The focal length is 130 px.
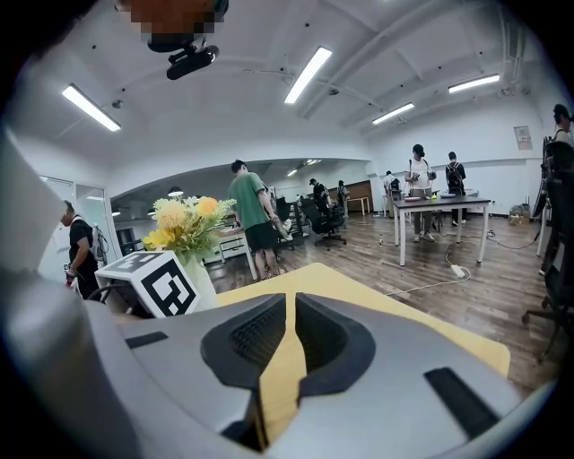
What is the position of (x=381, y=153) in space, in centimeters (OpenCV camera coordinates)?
(348.8, -282.7, 421.5)

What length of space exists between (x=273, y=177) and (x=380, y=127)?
4.657 meters

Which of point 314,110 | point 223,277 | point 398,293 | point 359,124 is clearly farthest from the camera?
point 359,124

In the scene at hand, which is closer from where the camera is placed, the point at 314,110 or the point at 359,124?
the point at 314,110

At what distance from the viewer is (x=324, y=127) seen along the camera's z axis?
3.717m

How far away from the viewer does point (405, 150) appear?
336.9 centimetres

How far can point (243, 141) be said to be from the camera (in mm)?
2856

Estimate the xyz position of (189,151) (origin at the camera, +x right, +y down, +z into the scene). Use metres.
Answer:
(-2.237, -1.717, 2.383)

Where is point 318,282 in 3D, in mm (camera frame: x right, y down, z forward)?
(90, 172, 402)

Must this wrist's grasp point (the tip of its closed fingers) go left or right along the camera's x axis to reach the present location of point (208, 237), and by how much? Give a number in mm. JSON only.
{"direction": "left", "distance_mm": 146}

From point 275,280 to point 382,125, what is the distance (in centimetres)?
608.8

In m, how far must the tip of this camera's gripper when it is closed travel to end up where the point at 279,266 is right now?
2.135

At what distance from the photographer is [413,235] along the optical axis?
7.027 ft

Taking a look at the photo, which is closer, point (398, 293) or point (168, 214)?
point (168, 214)

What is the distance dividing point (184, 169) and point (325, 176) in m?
5.035

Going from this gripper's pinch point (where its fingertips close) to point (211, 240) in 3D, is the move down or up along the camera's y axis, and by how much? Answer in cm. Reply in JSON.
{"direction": "up", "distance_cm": 2.8}

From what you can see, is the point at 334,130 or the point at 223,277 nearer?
the point at 223,277

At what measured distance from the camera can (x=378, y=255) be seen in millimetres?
1802

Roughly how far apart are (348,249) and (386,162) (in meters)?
4.292

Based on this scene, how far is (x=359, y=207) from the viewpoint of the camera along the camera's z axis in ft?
18.746

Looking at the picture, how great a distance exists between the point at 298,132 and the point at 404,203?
11.004 ft

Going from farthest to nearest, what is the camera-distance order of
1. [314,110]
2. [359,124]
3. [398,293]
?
[359,124]
[314,110]
[398,293]

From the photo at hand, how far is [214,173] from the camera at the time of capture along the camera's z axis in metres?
5.214

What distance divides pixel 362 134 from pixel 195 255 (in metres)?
6.222

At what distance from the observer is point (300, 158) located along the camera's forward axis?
3.517 meters

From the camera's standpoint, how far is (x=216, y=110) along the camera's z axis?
8.049ft

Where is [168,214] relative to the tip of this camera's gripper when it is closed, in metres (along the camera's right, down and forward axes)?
(-0.204, -0.076, 0.082)
